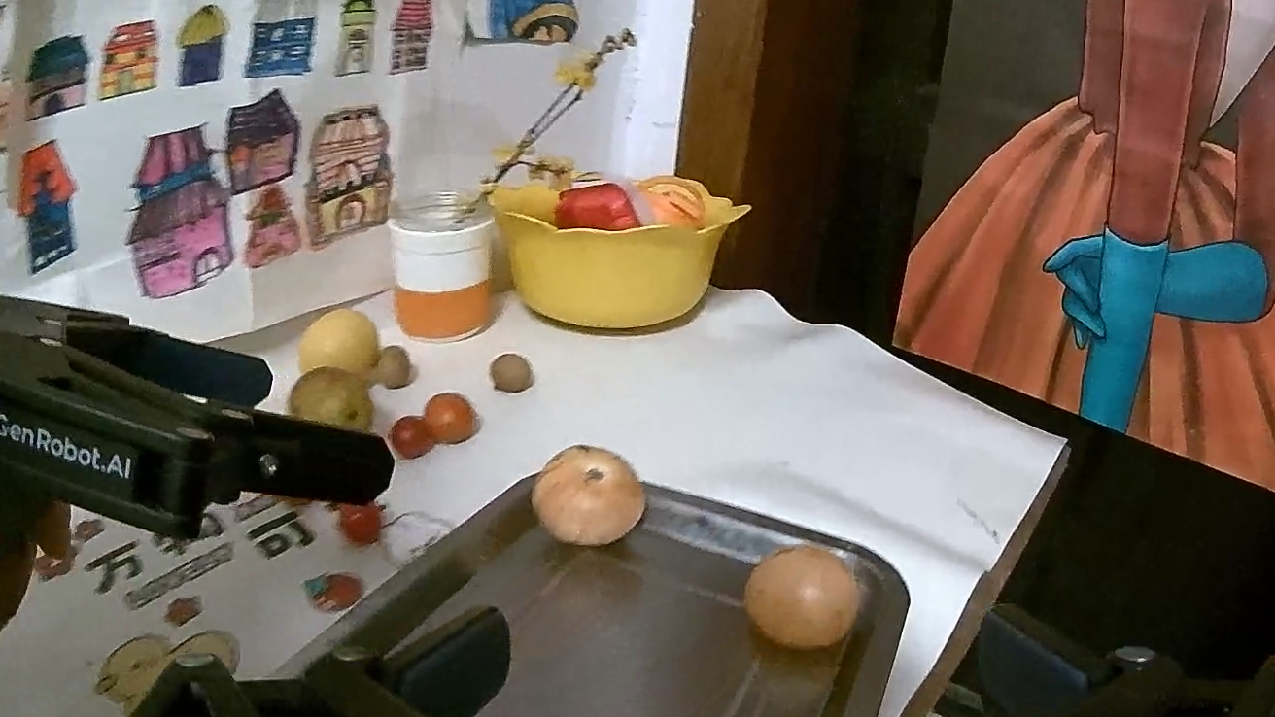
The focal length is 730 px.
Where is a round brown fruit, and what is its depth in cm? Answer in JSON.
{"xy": [803, 593], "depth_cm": 29.2}
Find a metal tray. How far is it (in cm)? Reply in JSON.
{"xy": [640, 694], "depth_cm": 27.1}
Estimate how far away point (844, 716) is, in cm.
25.7
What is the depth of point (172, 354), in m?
0.19
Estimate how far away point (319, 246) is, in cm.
46.3
